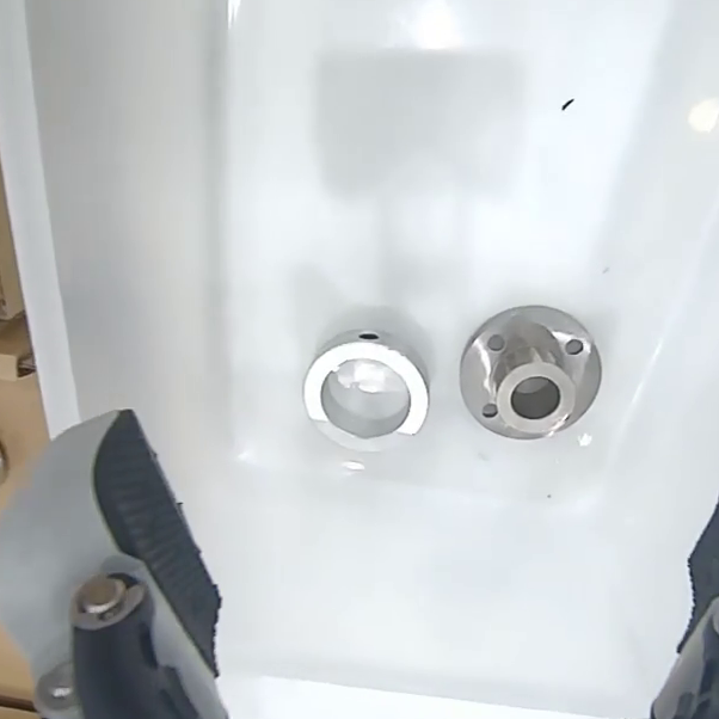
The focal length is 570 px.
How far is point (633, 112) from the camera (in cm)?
18.5
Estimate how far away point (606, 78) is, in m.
0.180
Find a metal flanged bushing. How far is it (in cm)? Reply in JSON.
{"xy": [529, 376], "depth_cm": 21.0}
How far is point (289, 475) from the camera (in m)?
0.264
